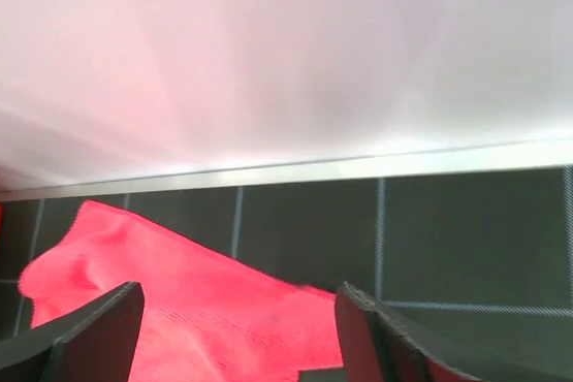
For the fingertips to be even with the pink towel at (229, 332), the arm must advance 0.052 meters.
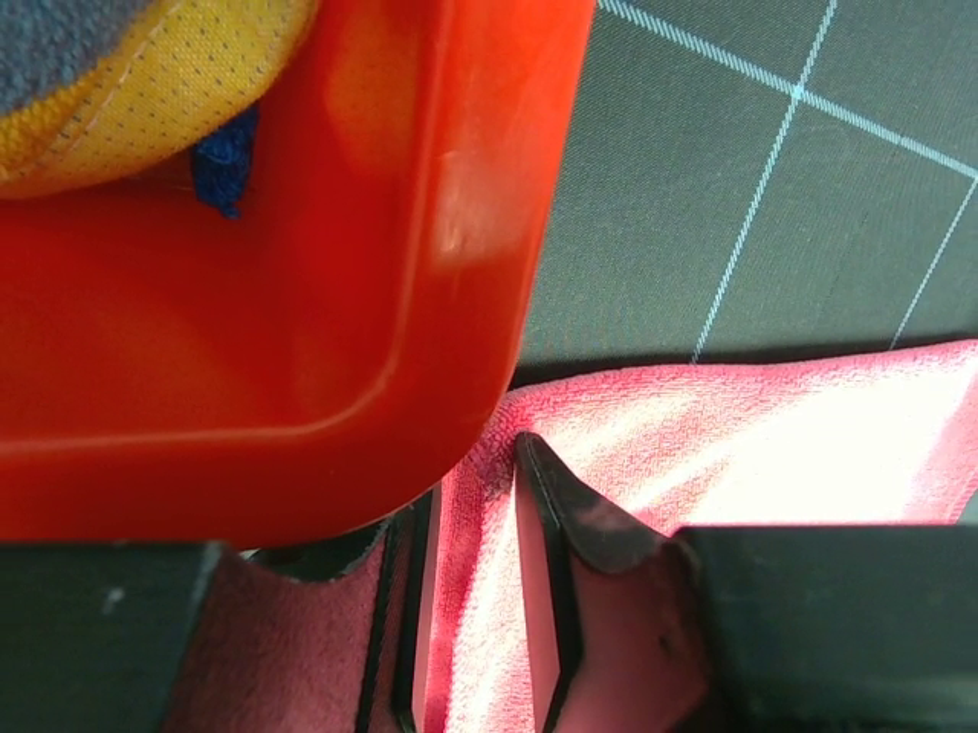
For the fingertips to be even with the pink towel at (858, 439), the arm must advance 0.049 meters.
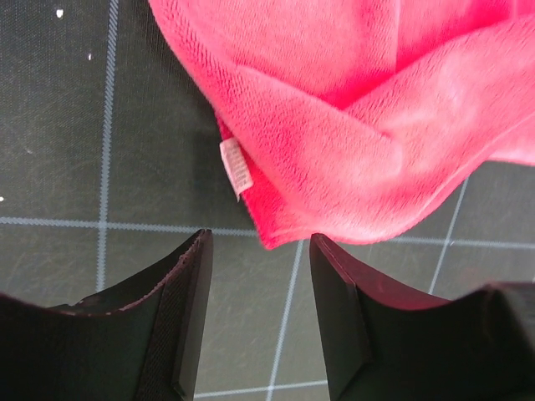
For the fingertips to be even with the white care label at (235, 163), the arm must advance 0.028 meters.
